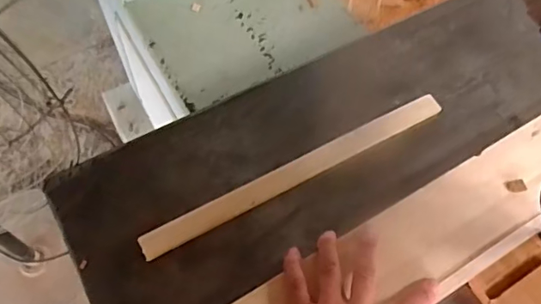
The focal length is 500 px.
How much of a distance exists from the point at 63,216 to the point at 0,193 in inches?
49.34

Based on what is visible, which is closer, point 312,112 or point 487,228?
point 487,228

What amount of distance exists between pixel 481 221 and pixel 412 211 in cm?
6.8

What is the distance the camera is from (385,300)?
43.3 centimetres

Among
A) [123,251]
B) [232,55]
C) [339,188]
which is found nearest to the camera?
[123,251]

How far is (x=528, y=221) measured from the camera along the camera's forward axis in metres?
0.479

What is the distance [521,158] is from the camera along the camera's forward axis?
514 mm

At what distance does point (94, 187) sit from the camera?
508 mm

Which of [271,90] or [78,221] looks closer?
[78,221]

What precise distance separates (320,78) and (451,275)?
0.251 meters

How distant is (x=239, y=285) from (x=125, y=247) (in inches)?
4.47

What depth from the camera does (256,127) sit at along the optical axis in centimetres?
54.2

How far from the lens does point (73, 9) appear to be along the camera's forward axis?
5.662 ft

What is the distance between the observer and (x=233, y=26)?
932 mm

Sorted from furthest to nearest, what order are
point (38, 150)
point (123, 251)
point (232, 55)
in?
point (38, 150)
point (232, 55)
point (123, 251)

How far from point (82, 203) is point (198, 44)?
0.486 meters

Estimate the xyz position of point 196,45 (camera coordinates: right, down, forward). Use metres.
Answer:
(-0.136, -0.193, 0.907)

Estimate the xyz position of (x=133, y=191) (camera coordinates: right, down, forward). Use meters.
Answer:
(-0.139, 0.040, 0.504)

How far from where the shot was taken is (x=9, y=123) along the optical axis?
1.539 meters

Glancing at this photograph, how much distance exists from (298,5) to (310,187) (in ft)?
1.799

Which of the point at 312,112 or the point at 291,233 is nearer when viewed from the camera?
the point at 291,233

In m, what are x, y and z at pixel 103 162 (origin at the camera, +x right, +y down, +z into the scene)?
(-0.176, 0.011, 0.524)

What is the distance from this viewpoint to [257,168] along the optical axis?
52.6cm
